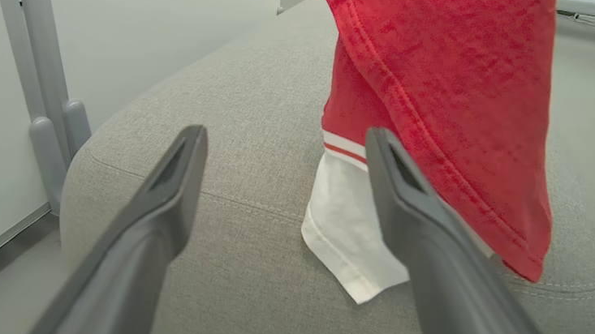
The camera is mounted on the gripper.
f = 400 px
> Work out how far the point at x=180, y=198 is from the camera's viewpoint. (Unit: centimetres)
about 8.2 cm
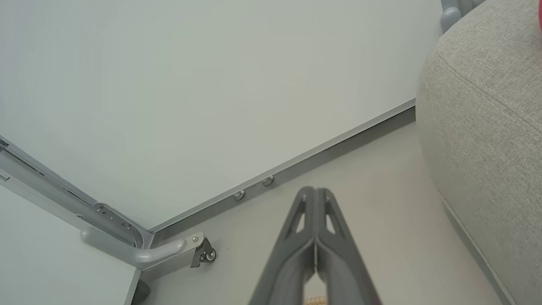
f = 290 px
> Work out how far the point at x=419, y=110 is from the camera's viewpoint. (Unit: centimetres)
about 36.6 cm
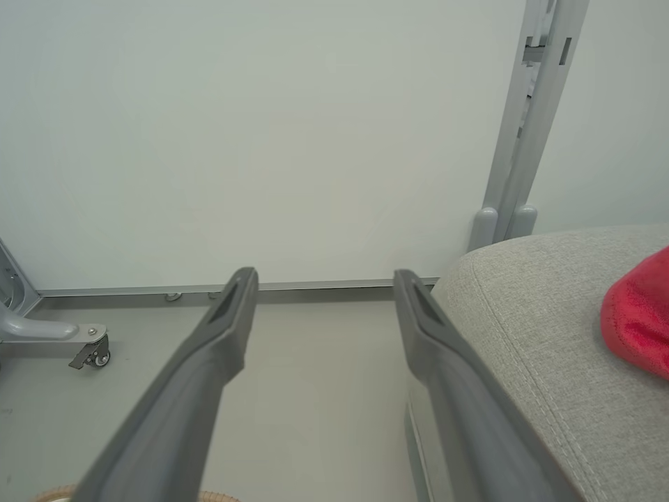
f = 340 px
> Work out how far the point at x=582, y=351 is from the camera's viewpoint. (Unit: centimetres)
about 23.9 cm
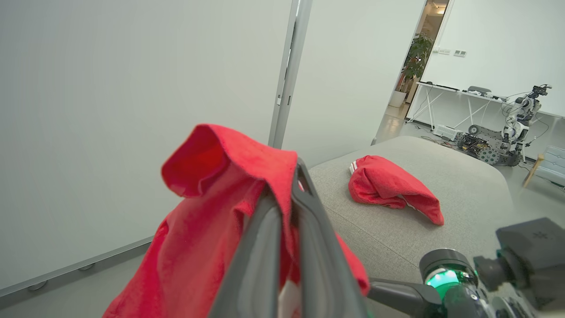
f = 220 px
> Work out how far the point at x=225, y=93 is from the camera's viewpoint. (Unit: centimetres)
about 59.9 cm
